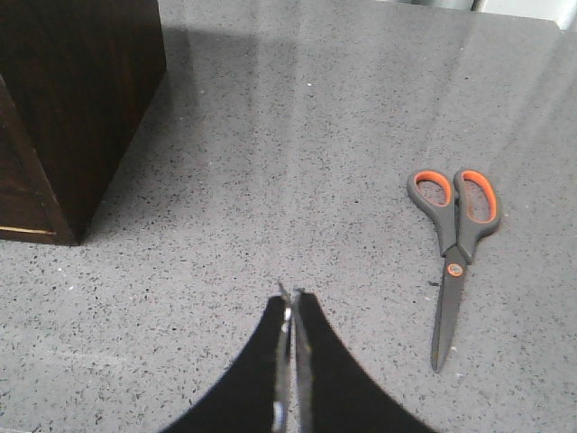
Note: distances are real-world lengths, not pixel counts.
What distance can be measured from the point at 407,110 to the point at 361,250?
20.2 centimetres

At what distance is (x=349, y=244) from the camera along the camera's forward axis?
13.66 inches

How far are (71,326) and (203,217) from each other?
0.119m

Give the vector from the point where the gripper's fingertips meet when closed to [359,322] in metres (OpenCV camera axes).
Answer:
(0.045, 0.047, 0.186)

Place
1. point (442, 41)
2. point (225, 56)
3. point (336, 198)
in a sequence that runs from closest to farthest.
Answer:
point (336, 198), point (225, 56), point (442, 41)

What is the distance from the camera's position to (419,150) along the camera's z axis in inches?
16.95

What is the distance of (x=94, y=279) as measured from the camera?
30.9 centimetres

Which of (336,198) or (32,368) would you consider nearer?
(32,368)

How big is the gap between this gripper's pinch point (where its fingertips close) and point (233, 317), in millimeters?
190

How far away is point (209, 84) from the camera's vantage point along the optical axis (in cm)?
47.7

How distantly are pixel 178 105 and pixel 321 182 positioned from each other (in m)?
0.172

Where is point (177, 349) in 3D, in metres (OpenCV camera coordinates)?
(-0.073, 0.090, 0.281)

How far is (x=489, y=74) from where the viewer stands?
53.6cm

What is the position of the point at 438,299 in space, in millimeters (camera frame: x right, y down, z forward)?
(105, 66, 319)

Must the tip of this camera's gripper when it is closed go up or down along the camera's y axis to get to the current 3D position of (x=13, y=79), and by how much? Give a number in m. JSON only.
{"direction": "up", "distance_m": 0.097}

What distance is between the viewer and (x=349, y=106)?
0.470m

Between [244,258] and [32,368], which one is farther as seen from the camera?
[244,258]

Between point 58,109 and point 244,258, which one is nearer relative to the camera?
point 58,109

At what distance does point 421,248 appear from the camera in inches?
13.78

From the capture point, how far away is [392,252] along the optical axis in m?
0.346

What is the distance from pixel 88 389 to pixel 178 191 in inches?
6.43

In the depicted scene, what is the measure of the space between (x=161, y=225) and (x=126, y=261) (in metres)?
0.039

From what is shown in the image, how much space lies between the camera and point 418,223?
14.48 inches

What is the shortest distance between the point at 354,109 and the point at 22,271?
0.334 m

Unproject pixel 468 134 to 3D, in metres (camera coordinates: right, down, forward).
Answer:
(0.180, -0.074, 0.453)

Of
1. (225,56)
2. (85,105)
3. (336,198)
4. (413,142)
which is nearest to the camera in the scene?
(85,105)

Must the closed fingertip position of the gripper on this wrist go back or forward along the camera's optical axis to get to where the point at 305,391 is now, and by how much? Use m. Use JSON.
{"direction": "back", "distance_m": 0.036}
